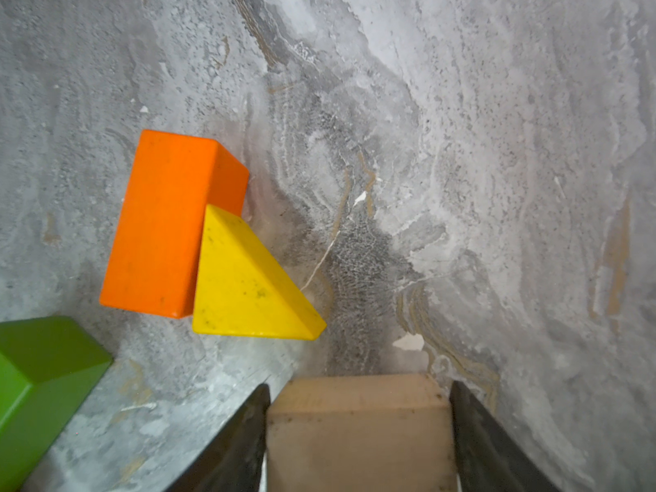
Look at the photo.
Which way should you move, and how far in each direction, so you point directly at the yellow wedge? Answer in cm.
Left by 4.0 centimeters, then up by 3.6 centimeters.
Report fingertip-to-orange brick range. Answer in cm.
8.8 centimeters.
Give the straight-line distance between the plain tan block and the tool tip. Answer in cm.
1.8 centimeters.
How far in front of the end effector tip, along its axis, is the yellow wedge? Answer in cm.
1.4 centimeters.
